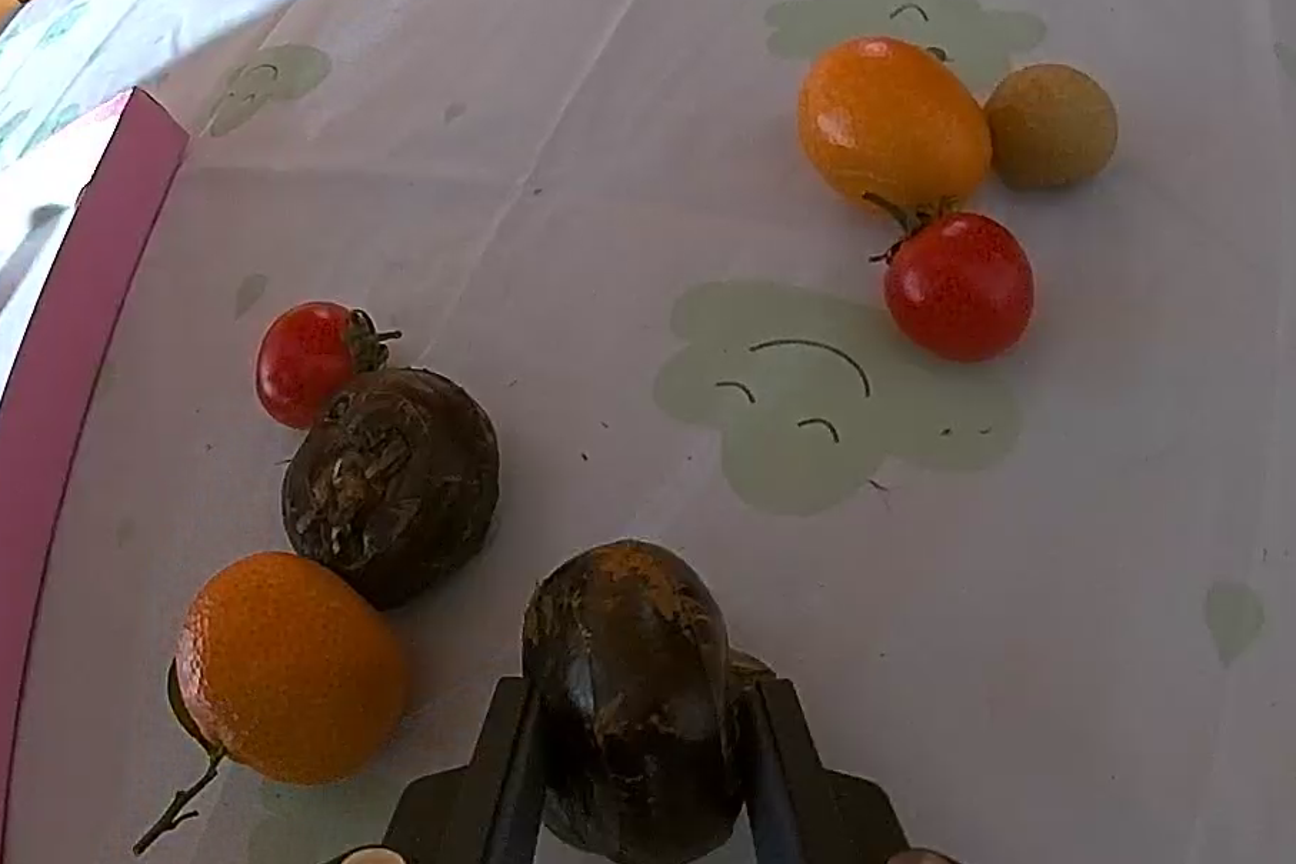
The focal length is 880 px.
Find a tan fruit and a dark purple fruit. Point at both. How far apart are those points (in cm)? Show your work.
Tan fruit: pixel (1055, 127), depth ≈ 14.1 cm
Dark purple fruit: pixel (626, 656), depth ≈ 10.5 cm
Gap in the image plane ≈ 11.6 cm
Depth gap = 14.1 - 10.5 = 3.6 cm
Total distance = sqrt(gap in the image plane^2 + depth gap^2) = sqrt(11.6^2 + 3.6^2) = 12.1 cm
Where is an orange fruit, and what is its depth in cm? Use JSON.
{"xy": [888, 127], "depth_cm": 14.3}
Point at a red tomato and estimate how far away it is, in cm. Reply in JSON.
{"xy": [959, 282], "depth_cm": 13.4}
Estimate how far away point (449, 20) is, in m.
0.240
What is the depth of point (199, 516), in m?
0.191
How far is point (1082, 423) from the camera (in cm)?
13.6
